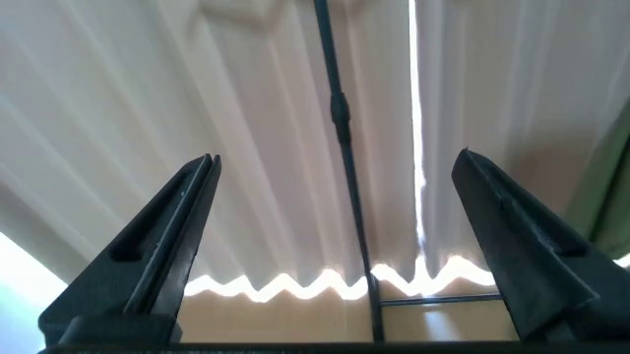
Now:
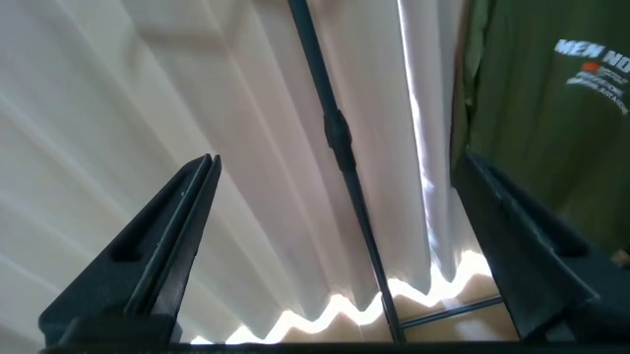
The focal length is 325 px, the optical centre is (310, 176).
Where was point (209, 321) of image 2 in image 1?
[216, 266]
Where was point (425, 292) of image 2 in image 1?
[408, 281]
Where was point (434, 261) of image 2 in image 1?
[421, 254]
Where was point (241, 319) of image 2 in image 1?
[244, 269]
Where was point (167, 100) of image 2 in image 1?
[214, 66]
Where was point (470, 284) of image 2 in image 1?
[451, 285]
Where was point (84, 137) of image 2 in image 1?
[144, 85]
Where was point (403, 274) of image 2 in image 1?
[391, 262]
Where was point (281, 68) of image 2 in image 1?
[308, 54]
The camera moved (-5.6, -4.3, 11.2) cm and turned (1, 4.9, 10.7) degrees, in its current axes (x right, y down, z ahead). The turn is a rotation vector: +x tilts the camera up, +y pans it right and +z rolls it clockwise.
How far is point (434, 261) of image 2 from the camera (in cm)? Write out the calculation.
In image 1: (421, 254)
Lens distortion: small
Without the rotation = (421, 254) rotated by (-1, -4.9, -10.7) degrees = (404, 239)
Disparity in x = 404 - 434 = -30 px
Pixels from centre = 404 - 310 = 94 px
Depth = (focal length · move right - pixels from centre · move ahead) / disparity = (325 · (-5.6) - 94 · 11.2) / (-30) = (-1820 - 1052.8) / (-30) = -2872.8 / (-30) = 95.8 cm
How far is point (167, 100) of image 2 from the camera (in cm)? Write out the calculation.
In image 1: (214, 66)
Lens distortion: small
Without the rotation = (214, 66) rotated by (-1, -4.9, -10.7) degrees = (165, 92)
Disparity in y = 92 - 100 = -8 px, too small to triangulate
Depth ≈ 54.8 cm
